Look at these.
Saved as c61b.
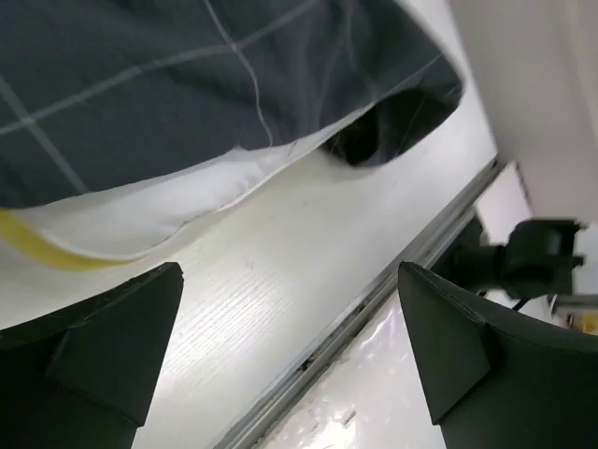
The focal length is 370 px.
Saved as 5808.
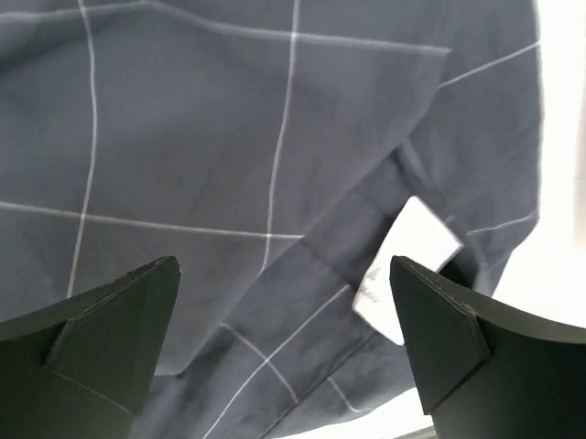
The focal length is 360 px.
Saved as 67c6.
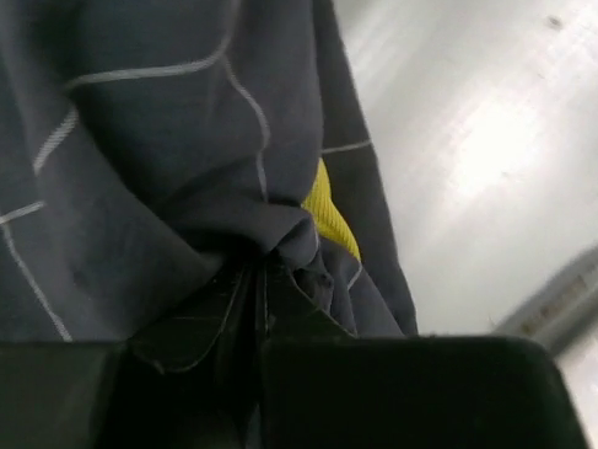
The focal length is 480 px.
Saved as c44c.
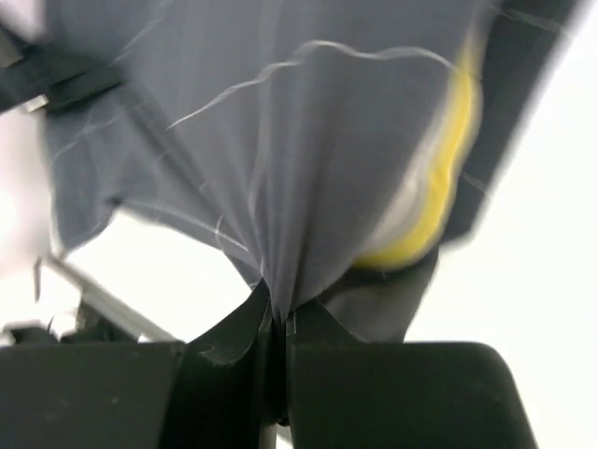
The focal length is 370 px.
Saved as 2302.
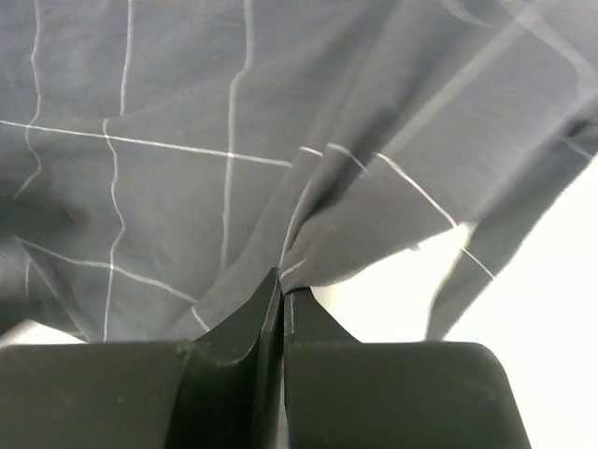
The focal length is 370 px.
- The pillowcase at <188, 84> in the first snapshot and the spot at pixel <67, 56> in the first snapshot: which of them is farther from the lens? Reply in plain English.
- Between the pillowcase at <188, 84> in the first snapshot and the spot at pixel <67, 56> in the first snapshot, the more distant from the lens is the pillowcase at <188, 84> in the first snapshot.
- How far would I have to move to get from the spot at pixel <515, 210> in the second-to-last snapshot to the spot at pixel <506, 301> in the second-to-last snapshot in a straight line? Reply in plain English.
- Taking depth into account, the spot at pixel <515, 210> in the second-to-last snapshot and the spot at pixel <506, 301> in the second-to-last snapshot are 63 millimeters apart.
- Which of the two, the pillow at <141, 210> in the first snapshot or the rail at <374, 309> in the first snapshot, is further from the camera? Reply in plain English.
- When the pillow at <141, 210> in the first snapshot and the rail at <374, 309> in the first snapshot are compared by camera distance, the farther is the rail.
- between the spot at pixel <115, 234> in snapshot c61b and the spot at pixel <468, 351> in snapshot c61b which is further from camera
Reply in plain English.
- Of the spot at pixel <115, 234> in snapshot c61b and the spot at pixel <468, 351> in snapshot c61b, the one with the larger depth is the spot at pixel <115, 234> in snapshot c61b.
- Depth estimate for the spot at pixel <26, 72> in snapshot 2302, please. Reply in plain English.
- The depth of the spot at pixel <26, 72> in snapshot 2302 is 269 millimeters.
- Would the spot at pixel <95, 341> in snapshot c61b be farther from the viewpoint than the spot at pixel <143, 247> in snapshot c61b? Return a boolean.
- False
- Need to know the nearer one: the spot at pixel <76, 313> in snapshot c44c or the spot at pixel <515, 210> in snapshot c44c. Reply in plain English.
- Of the spot at pixel <76, 313> in snapshot c44c and the spot at pixel <515, 210> in snapshot c44c, the shallower in depth is the spot at pixel <515, 210> in snapshot c44c.
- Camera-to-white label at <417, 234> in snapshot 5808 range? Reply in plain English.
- Relative to the camera, the white label at <417, 234> in snapshot 5808 sits at a depth of 214 millimeters.
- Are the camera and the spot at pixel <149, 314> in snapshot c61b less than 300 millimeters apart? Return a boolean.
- True
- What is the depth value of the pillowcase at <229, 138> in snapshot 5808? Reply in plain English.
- In camera coordinates, the pillowcase at <229, 138> in snapshot 5808 has a depth of 177 millimeters.
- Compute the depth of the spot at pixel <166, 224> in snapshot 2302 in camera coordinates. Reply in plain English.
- The estimated depth of the spot at pixel <166, 224> in snapshot 2302 from the camera is 250 millimeters.
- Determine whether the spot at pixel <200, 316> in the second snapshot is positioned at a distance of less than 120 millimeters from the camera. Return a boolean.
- False
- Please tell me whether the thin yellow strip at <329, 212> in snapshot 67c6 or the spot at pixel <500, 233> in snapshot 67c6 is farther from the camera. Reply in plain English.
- Of the thin yellow strip at <329, 212> in snapshot 67c6 and the spot at pixel <500, 233> in snapshot 67c6, the one farther from the camera is the spot at pixel <500, 233> in snapshot 67c6.
